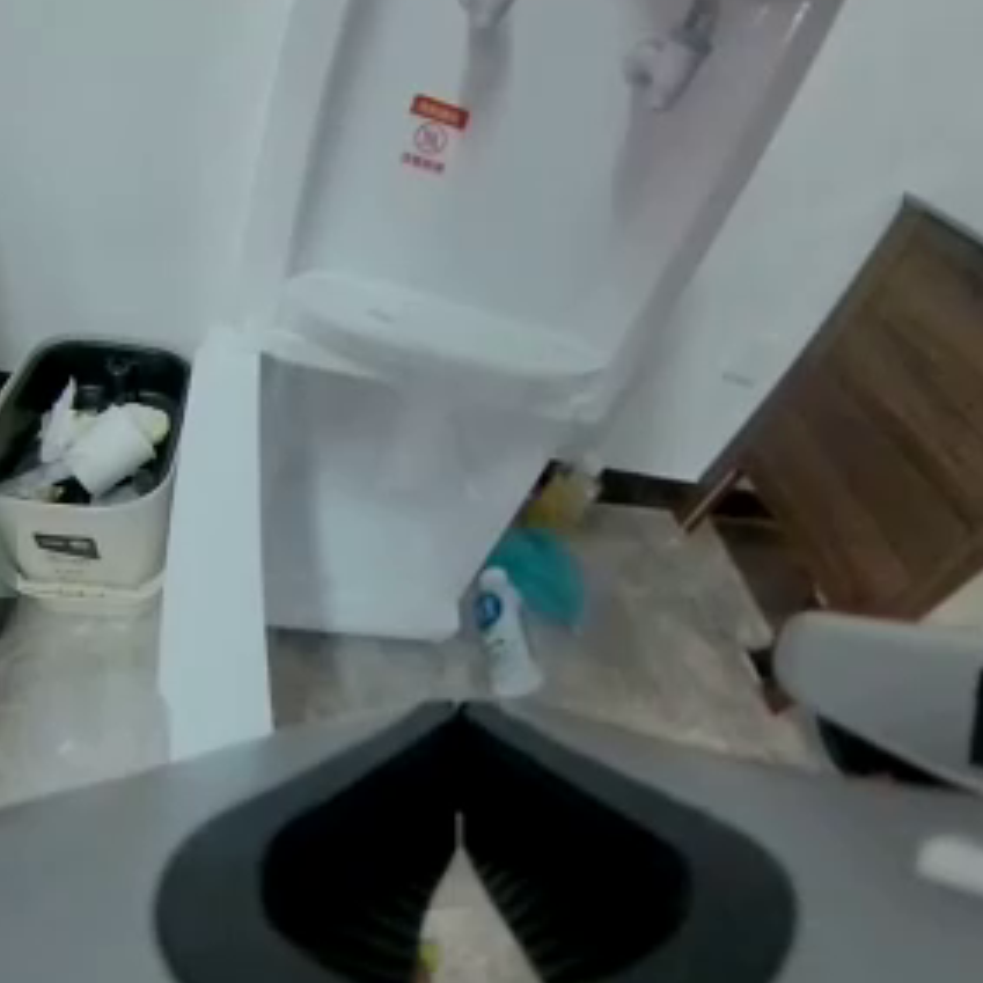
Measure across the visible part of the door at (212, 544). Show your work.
Actual size ≈ 4.3 cm
Opposite edges: (166, 546), (260, 543)
Size in pixels = √((260 − 166)² + (546 − 543)²) = 94 px
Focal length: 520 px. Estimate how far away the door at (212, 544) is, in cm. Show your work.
Distance from the camera = focal length × actual size / size in pixels = 520 × 4.3 / 94 = 23.8 cm
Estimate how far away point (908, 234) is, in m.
0.597
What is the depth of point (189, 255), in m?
0.520
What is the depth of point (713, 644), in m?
0.800
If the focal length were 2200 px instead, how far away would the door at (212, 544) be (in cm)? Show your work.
Distance from the camera = focal length × actual size / size in pixels = 2200 × 4.3 / 94 = 100.6 cm
